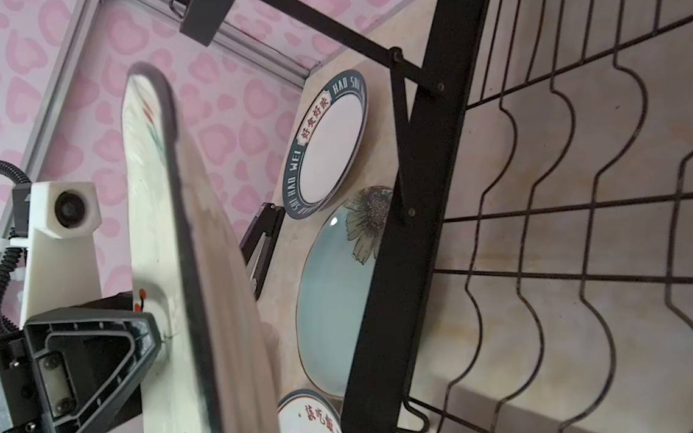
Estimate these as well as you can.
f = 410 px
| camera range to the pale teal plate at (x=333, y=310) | 47 cm |
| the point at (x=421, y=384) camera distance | 33 cm |
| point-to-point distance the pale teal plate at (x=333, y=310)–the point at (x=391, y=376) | 18 cm |
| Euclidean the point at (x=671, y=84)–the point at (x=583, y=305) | 12 cm |
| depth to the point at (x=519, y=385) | 27 cm |
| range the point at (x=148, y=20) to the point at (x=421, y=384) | 70 cm |
